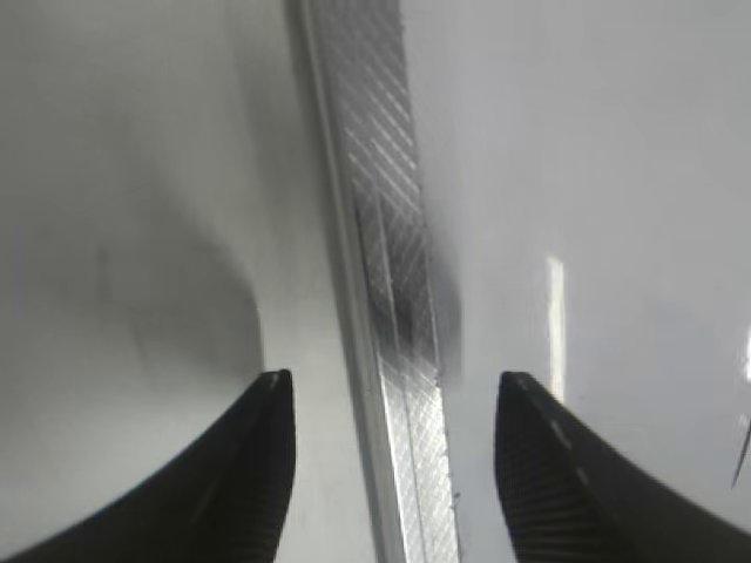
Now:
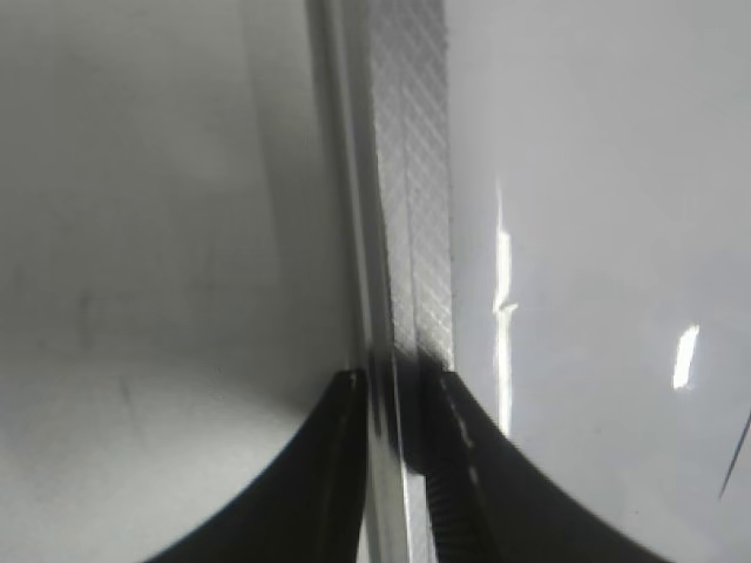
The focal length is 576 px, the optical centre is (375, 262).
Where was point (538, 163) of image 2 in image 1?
[520, 151]
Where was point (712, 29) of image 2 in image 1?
[685, 27]
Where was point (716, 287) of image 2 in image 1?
[710, 274]
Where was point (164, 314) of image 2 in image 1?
[184, 279]
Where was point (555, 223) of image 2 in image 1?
[540, 207]
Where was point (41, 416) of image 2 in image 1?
[81, 365]
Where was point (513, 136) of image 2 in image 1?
[494, 126]
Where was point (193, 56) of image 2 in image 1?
[206, 58]
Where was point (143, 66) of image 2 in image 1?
[166, 66]
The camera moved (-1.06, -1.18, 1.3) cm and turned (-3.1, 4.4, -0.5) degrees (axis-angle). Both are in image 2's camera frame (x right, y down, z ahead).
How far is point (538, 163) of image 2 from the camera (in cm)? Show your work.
In image 1: (520, 151)
Lens distortion: small
Without the rotation = (520, 151) rotated by (3.1, -4.4, 0.5) degrees = (476, 121)
Shift in x = 476 − 538 = -62 px
Pixels from centre = 476 − 375 = 101 px
Depth = (focal length × move right − pixels from centre × move ahead) / shift = (576 × (-1.06) − 101 × 1.3) / (-62) = (-610.56 − 131.3) / (-62) = -741.86 / (-62) = 12.0 cm
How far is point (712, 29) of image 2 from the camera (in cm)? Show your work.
In image 1: (685, 27)
Lens distortion: small
Without the rotation = (685, 27) rotated by (3.1, -4.4, 0.5) degrees = (639, 2)
Shift in x = 639 − 712 = -73 px
Pixels from centre = 639 − 375 = 264 px
Depth = (focal length × move right − pixels from centre × move ahead) / shift = (576 × (-1.06) − 264 × 1.3) / (-73) = (-610.56 − 343.2) / (-73) = -953.76 / (-73) = 13.1 cm
